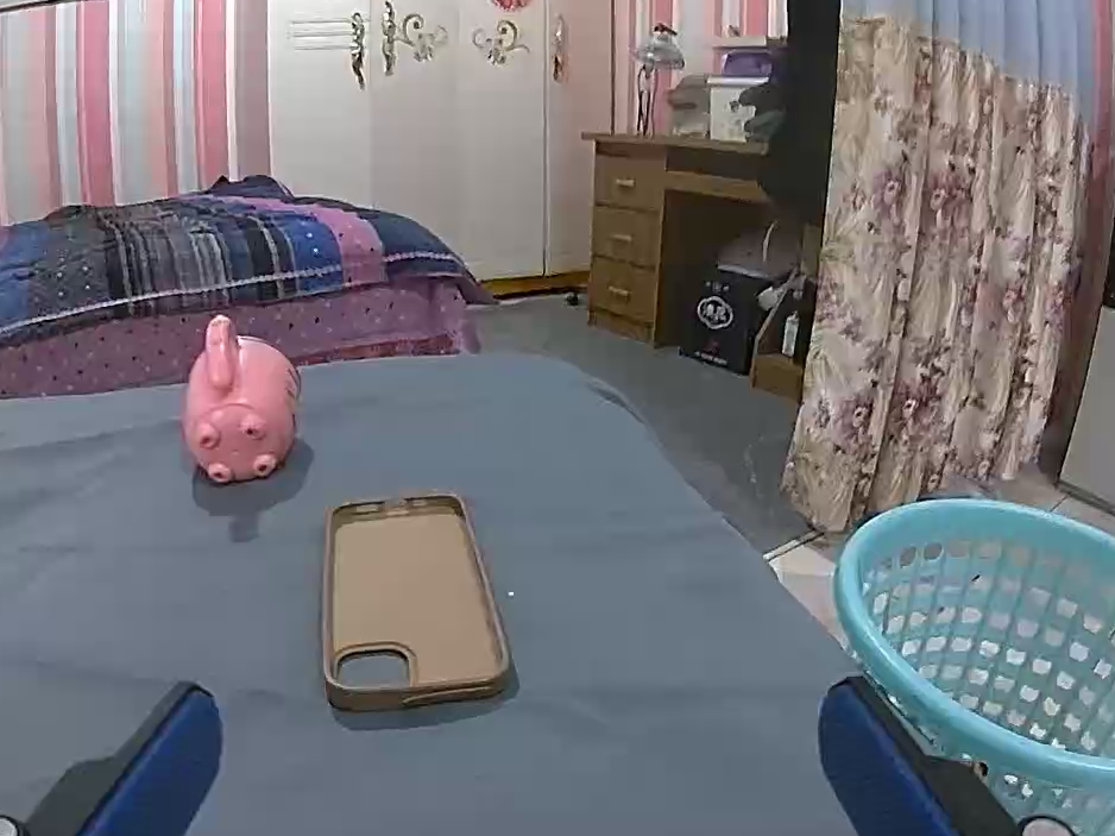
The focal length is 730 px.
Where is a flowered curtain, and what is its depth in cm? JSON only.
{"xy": [931, 261], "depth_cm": 110.6}
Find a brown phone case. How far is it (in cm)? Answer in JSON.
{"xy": [414, 602], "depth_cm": 32.7}
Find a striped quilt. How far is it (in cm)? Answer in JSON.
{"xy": [75, 272], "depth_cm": 112.7}
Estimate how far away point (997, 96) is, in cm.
103.3
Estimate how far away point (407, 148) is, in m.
2.672
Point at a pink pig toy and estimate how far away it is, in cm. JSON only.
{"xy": [241, 415], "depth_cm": 41.2}
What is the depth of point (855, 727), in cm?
9.4
